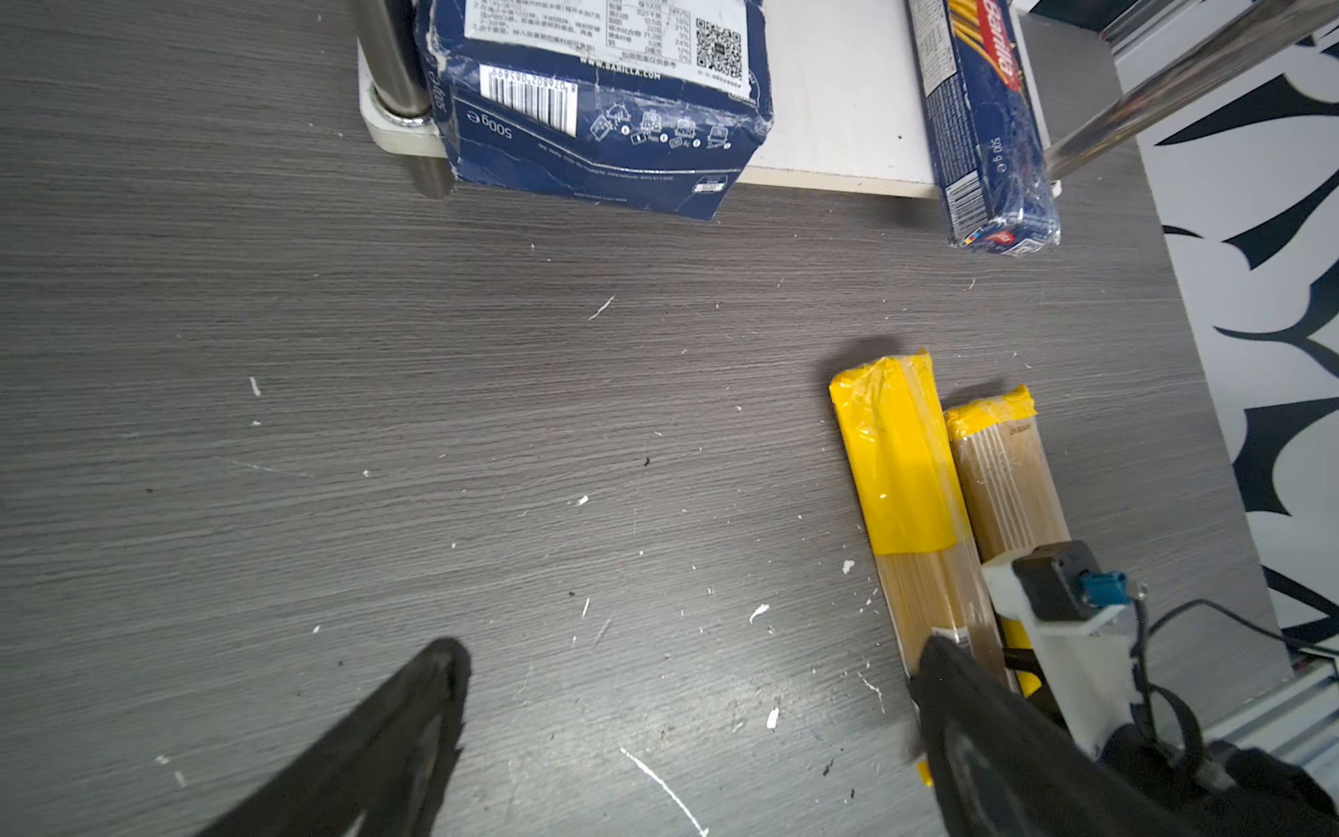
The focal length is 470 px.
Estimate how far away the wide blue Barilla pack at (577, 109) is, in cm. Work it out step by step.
Actual size ~ 14.2 cm
Opposite edges: (433, 109), (772, 109)
Apparent size = 772 - 433 = 339 px
Depth = focal length * actual size / apparent size = 470 * 14.2 / 339 = 19.7 cm
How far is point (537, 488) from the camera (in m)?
0.277
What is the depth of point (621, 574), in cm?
28.4
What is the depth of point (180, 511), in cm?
22.3
